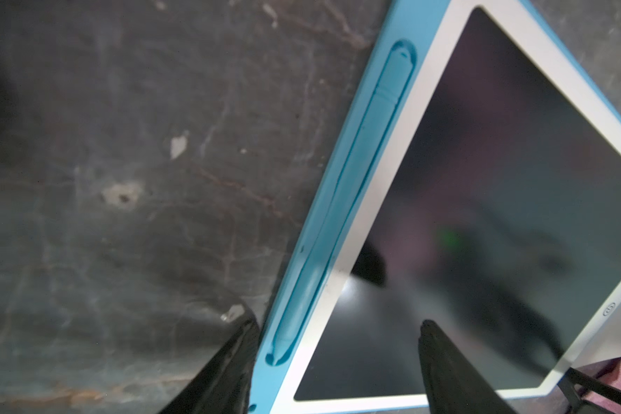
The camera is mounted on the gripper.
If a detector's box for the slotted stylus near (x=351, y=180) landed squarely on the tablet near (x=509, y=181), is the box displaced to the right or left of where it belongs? right
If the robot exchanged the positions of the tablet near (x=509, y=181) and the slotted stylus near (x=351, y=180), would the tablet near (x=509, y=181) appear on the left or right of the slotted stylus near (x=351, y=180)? left
